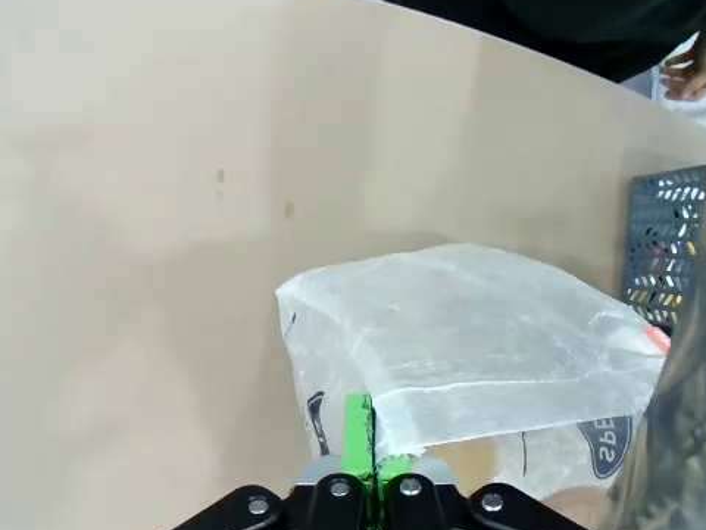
what depth is the spot at (x=194, y=329) at
No need to be exact.
=> Judging by eye, the spot at (x=194, y=329) is 399 millimetres from the camera.
Give the depth of the spot at (x=2, y=33) relative to the camera. No need to be exact.
=> The spot at (x=2, y=33) is at a depth of 334 millimetres.
Distance from camera to the spot at (x=480, y=161): does it exceed 800 millimetres? Reply YES or NO.
=> NO
the depth at the spot at (x=236, y=476)? No need to be exact.
=> From where the picture was taken, the spot at (x=236, y=476) is about 413 millimetres away.
distance camera the spot at (x=140, y=24)
No need to be exact.
=> The depth of the spot at (x=140, y=24) is 373 millimetres.
